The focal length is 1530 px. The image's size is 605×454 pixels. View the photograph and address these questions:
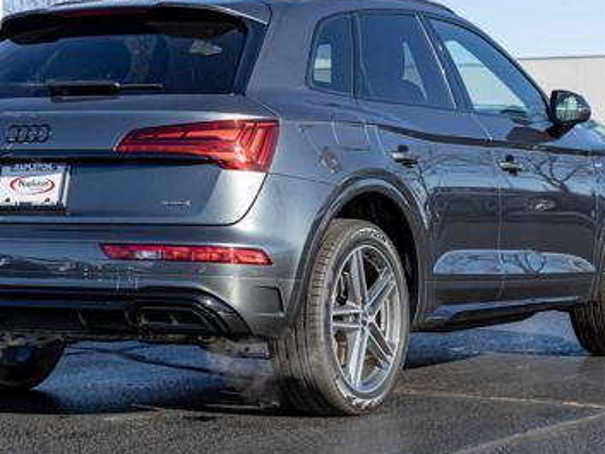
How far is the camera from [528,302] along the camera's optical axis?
7.40 meters

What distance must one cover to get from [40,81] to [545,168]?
8.66 feet

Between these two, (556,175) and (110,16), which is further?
(556,175)

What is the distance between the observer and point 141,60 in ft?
19.8

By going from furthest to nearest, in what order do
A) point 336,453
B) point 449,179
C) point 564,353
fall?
point 564,353 → point 449,179 → point 336,453

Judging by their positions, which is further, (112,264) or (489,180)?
(489,180)

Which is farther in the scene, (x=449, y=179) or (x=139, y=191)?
(x=449, y=179)

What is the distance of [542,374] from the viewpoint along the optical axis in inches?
302

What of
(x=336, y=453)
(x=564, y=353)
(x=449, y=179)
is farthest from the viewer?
(x=564, y=353)

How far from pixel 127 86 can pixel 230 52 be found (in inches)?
17.1

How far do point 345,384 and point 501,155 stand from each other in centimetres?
165

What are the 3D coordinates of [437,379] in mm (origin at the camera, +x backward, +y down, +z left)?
(-7446, 738, -655)

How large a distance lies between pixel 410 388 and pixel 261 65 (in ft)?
6.32

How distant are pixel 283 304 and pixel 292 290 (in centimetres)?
6

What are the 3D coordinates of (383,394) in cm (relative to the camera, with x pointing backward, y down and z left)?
(-629, 69, -33)

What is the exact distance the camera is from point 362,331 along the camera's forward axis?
623 cm

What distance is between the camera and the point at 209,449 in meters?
5.50

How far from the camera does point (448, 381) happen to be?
7.38 m

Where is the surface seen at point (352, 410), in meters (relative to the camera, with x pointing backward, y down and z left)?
(-6.14, 0.73, -0.20)

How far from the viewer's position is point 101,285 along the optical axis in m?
5.59

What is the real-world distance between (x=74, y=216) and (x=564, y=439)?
203 cm

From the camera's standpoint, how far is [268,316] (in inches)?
223

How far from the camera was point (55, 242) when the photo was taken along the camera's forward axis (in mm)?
5695
